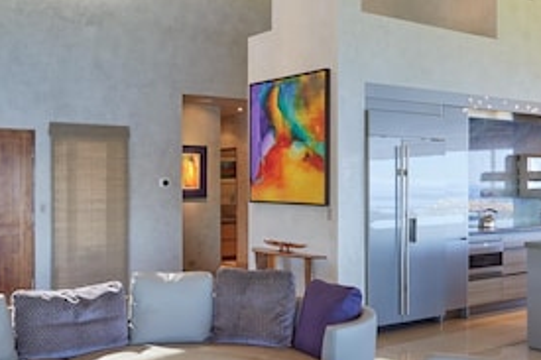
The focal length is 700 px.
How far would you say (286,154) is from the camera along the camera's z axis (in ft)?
22.5

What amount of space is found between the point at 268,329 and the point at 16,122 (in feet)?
14.8

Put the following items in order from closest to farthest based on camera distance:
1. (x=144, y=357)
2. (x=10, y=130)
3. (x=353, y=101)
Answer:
(x=144, y=357) → (x=353, y=101) → (x=10, y=130)

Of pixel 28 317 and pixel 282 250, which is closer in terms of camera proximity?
pixel 28 317

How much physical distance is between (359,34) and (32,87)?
12.5 ft

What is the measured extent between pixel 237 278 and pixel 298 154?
2133 millimetres

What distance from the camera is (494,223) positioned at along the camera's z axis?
866 centimetres

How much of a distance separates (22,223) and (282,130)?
10.5 ft

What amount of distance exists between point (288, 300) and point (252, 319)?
10.7 inches

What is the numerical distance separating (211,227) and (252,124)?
3255 millimetres

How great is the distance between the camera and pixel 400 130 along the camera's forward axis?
676cm

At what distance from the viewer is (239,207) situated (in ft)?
36.7

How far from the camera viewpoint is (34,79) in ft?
25.9

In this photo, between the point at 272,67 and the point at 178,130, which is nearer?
the point at 272,67

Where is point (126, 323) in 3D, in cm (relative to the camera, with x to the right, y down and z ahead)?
(-96, 96, 466)

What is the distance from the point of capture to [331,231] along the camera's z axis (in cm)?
638

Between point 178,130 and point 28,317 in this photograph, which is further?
point 178,130

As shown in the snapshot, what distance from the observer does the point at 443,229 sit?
23.6ft

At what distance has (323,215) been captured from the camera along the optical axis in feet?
21.3

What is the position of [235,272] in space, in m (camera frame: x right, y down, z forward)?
(-0.25, 0.65, 4.90)

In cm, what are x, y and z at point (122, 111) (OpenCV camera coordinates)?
(-179, -84, 848)

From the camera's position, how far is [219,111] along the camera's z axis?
1058cm

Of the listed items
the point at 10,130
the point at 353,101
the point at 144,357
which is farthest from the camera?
the point at 10,130
